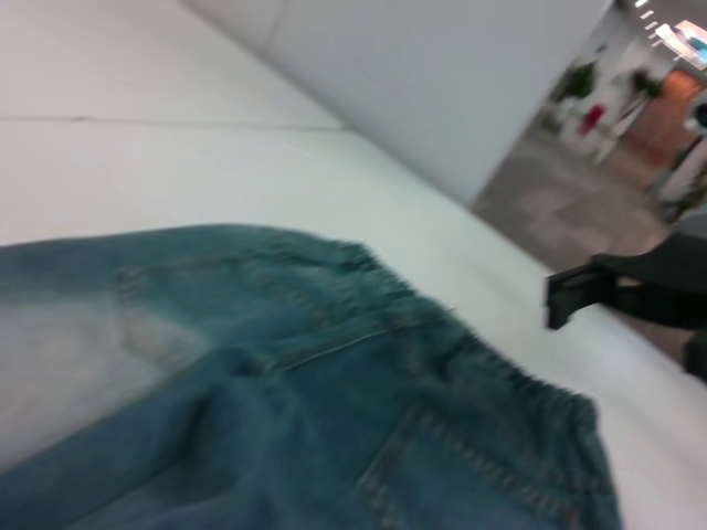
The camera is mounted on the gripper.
Let me know the depth of the spot at (137,359). I need it in cm.
Answer: About 33.9 cm from the camera.
Let me know the depth of the spot at (693,61). I need it in cm.
Answer: About 496.6 cm from the camera.
Let me know the depth of the spot at (570,410). I need it in cm.
Answer: About 50.4 cm from the camera.
Let me know the depth of the spot at (28,437). I need it in cm.
Answer: About 27.4 cm from the camera.
